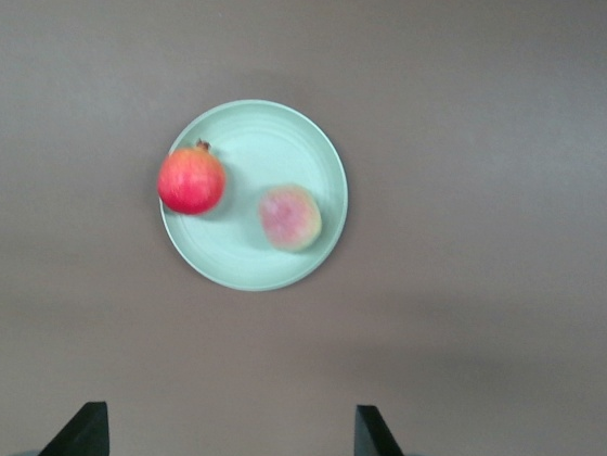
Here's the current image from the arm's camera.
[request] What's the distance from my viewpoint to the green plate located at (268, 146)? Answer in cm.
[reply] That's 51.8 cm.
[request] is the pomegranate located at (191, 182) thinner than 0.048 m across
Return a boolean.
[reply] False
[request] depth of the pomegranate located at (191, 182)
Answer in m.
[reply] Roughly 0.464 m.
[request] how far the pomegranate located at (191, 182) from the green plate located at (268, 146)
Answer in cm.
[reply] Estimated: 11.5 cm.
